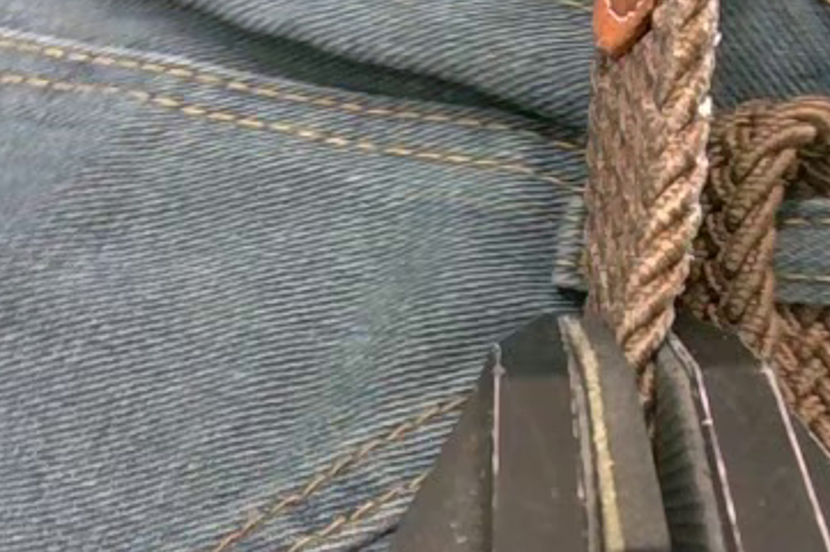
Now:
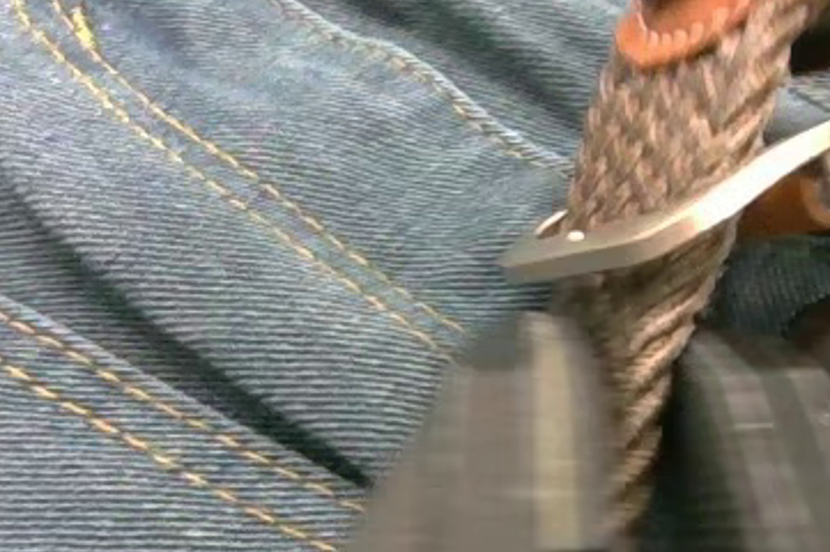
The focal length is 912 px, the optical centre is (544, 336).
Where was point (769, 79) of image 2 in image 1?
moved
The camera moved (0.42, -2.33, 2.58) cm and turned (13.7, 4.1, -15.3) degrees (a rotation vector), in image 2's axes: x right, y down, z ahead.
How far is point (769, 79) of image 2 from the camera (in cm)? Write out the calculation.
In image 1: it moved, so can't triangulate
Depth ≈ 8.3 cm
